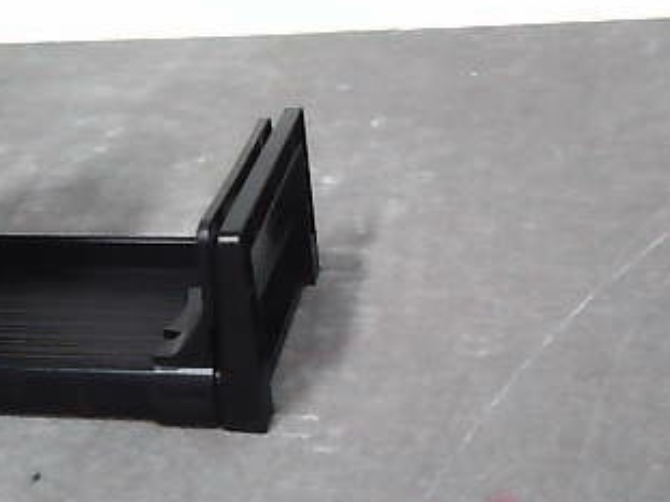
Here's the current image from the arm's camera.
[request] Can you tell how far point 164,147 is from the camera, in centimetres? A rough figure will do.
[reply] 59 cm
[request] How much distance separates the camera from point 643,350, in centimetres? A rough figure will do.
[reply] 37 cm
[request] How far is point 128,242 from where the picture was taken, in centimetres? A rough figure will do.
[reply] 44 cm
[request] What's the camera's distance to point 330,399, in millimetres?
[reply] 355 mm
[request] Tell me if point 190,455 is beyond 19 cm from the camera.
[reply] yes
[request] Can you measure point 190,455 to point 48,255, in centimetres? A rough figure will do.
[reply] 16 cm
